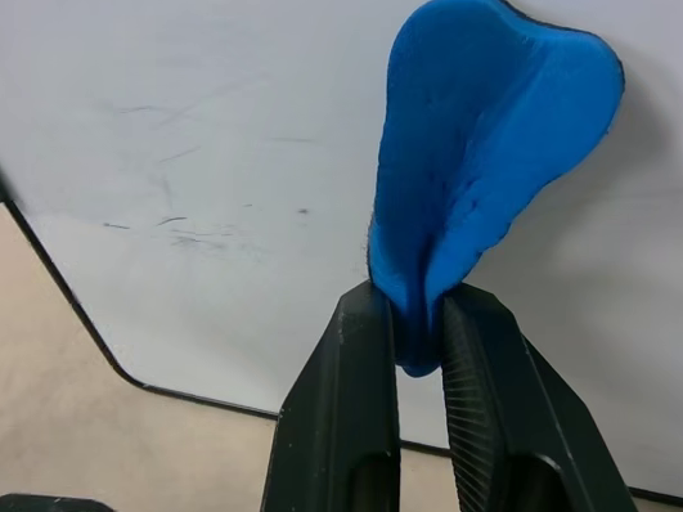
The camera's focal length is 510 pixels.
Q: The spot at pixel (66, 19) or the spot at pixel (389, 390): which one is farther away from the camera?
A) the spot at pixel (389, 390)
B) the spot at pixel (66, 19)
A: B)
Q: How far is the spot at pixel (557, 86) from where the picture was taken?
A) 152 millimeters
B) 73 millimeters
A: B)
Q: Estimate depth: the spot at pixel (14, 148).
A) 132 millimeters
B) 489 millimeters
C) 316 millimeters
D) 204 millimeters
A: A)
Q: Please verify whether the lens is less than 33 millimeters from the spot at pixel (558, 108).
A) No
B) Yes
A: A)
